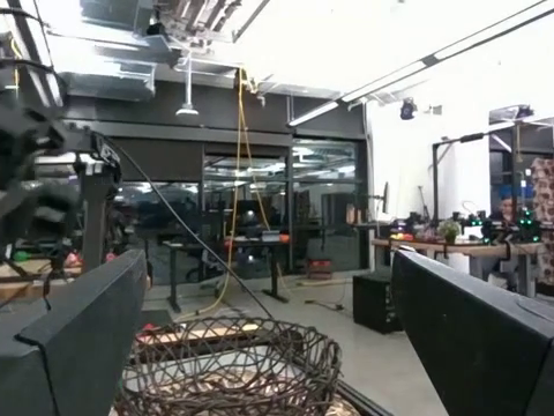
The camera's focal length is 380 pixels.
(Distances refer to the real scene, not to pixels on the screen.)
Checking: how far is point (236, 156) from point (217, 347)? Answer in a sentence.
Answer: The distance is about 14.5 ft.
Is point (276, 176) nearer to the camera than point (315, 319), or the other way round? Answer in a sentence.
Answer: Point (315, 319) is the nearer one.
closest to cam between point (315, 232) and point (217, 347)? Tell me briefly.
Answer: Point (217, 347).
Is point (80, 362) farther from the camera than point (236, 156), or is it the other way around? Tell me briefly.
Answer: Probably point (236, 156).
